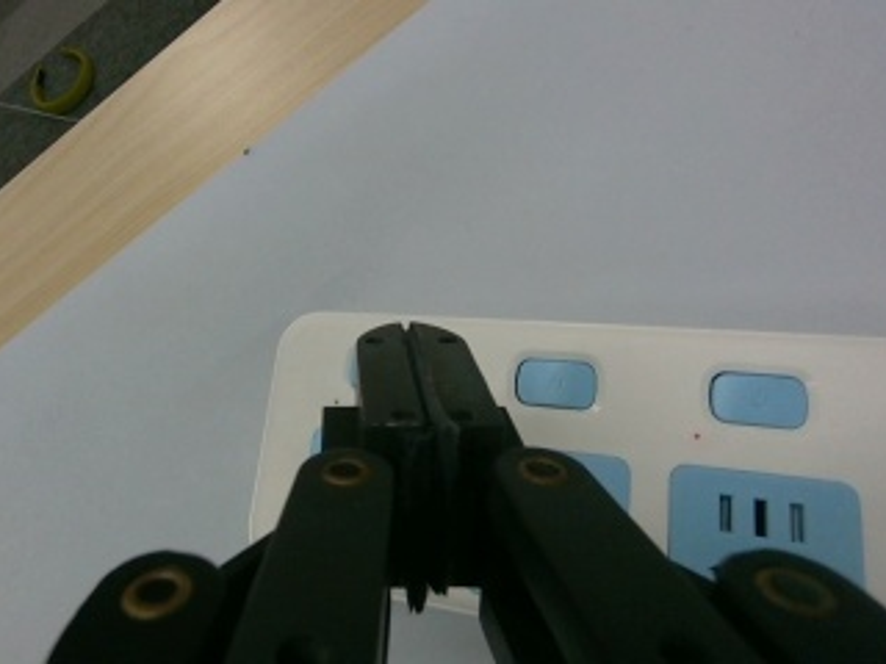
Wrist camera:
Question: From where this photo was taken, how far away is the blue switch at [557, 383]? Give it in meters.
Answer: around 0.142 m

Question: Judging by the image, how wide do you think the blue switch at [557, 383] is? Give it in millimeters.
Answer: around 12 mm

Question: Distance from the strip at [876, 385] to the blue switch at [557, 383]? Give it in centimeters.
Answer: around 6.3 cm

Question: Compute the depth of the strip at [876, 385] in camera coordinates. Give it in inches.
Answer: around 4.8 in

